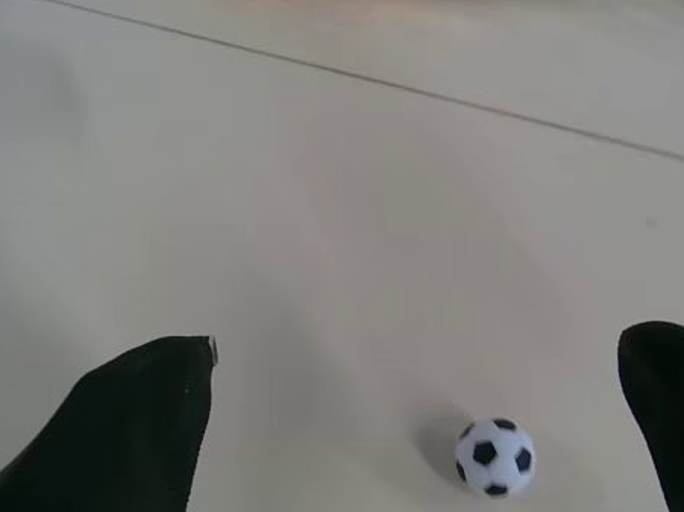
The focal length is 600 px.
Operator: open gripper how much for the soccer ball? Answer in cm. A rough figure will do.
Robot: 2 cm
